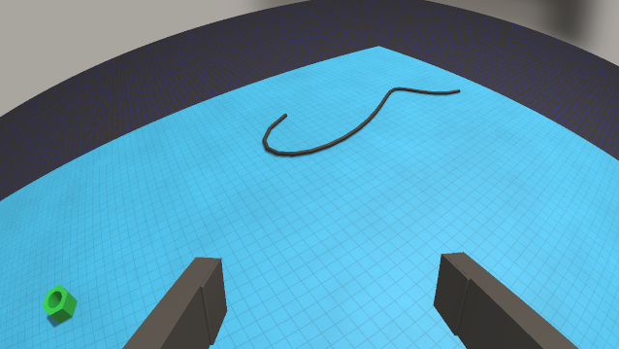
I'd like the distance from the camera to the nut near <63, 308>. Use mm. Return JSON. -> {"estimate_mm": 169}
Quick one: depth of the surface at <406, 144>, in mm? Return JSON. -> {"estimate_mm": 304}
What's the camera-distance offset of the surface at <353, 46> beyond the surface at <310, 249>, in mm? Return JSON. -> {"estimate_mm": 2237}
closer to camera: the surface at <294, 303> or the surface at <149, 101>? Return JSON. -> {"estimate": "surface at <294, 303>"}
